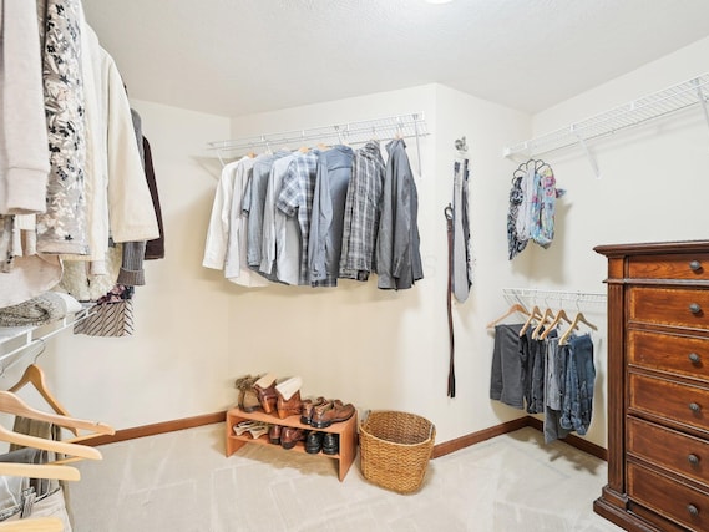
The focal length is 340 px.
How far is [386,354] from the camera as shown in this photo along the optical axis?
6.81ft

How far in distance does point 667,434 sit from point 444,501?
37.4 inches

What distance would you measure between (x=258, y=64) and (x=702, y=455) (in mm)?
2546

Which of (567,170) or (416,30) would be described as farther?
(567,170)

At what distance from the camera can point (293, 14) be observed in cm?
146

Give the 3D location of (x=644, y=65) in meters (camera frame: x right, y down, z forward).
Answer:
(1.53, -1.06, 1.80)

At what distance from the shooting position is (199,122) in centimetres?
240

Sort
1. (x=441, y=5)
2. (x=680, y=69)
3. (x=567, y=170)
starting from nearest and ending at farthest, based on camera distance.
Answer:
(x=441, y=5) → (x=680, y=69) → (x=567, y=170)

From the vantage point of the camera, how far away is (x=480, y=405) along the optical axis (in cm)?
217

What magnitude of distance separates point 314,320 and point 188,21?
1686 mm

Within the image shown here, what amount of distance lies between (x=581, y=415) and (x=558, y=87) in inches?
73.1

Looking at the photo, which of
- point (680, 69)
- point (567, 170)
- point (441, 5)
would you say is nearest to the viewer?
point (441, 5)

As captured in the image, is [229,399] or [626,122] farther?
[229,399]

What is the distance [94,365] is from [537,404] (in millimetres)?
2671

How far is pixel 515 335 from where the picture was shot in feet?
6.75

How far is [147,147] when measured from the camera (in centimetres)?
155

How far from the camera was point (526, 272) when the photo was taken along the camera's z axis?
2.38 meters

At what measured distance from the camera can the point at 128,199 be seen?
100 centimetres

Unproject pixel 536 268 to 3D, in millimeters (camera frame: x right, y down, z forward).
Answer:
(1257, 18, 2359)

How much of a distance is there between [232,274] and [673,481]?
2106 millimetres

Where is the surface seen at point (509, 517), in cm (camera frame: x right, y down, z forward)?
(68, 111, 150)

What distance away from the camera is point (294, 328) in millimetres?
2322
